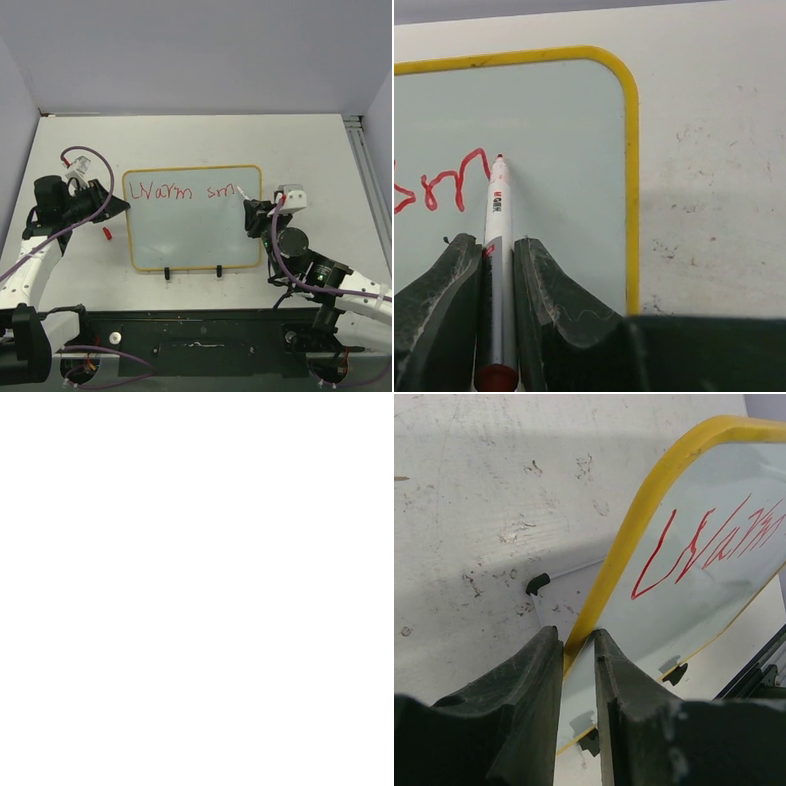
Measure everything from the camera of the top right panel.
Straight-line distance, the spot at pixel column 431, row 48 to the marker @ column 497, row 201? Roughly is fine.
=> 54 cm.
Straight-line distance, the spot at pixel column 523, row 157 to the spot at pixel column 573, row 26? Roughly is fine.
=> 45 cm.
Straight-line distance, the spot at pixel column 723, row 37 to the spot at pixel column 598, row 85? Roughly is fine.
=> 42 cm.
